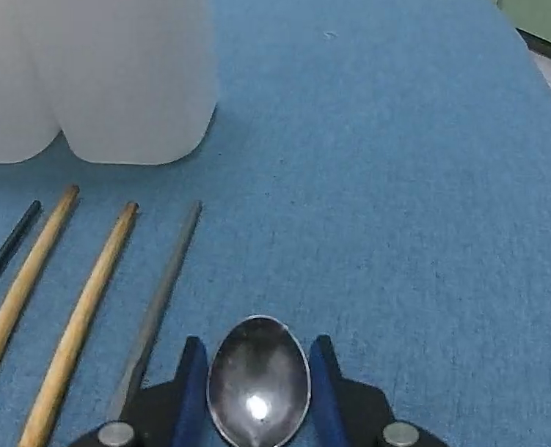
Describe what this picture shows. A shiny metal spoon sits between dark gripper fingers over a blue surface, with thin wooden and dark sticks on the left and white rounded containers behind them.
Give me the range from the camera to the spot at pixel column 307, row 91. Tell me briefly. Close to 0.220 metres.
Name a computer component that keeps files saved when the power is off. A solid-state drive
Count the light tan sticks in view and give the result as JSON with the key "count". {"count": 2}
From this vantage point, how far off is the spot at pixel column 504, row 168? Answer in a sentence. It's roughly 0.184 metres from the lens.
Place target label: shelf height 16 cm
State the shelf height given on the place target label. The shelf height on the label is 16 cm.
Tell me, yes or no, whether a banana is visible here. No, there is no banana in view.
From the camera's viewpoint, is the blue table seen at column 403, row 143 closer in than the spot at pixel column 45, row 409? No
